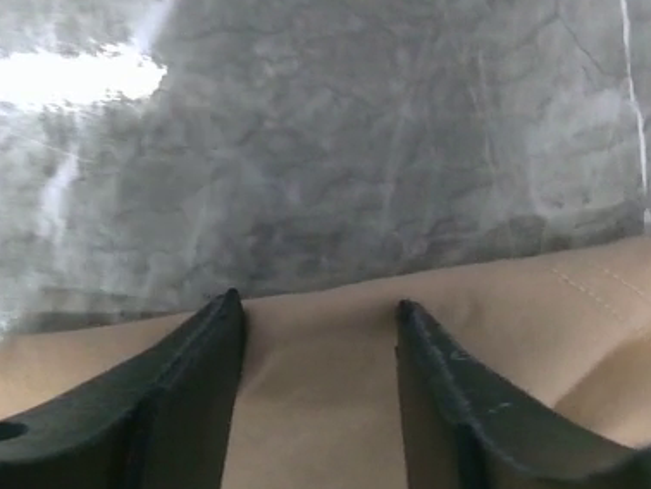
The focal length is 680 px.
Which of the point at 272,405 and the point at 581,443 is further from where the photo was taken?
the point at 272,405

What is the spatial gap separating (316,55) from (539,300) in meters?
0.076

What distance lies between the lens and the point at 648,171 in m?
0.163

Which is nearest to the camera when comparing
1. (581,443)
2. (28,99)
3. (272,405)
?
(581,443)

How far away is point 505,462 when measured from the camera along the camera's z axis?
6.5cm

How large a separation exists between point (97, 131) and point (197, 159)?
0.021 meters

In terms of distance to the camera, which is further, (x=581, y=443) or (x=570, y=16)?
(x=570, y=16)

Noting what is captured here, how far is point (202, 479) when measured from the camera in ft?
0.359

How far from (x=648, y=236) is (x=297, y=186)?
0.297 feet

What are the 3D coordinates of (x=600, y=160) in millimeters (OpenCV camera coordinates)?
(66, -20, 161)

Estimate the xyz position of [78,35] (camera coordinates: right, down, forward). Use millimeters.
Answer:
(-50, -42, 136)

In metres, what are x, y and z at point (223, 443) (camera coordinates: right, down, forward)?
(-0.019, 0.037, 0.125)

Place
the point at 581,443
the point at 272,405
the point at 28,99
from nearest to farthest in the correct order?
1. the point at 581,443
2. the point at 28,99
3. the point at 272,405

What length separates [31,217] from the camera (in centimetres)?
14.5

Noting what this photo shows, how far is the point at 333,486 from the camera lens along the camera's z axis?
0.167 meters

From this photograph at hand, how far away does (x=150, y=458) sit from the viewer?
0.265ft

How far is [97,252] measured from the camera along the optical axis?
149 millimetres

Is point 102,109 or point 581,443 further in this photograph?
point 102,109

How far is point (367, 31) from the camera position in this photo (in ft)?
0.474

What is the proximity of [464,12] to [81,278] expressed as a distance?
102 mm

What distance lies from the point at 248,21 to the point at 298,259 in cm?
5.3

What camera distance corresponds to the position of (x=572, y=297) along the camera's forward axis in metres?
0.158

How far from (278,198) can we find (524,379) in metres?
0.073
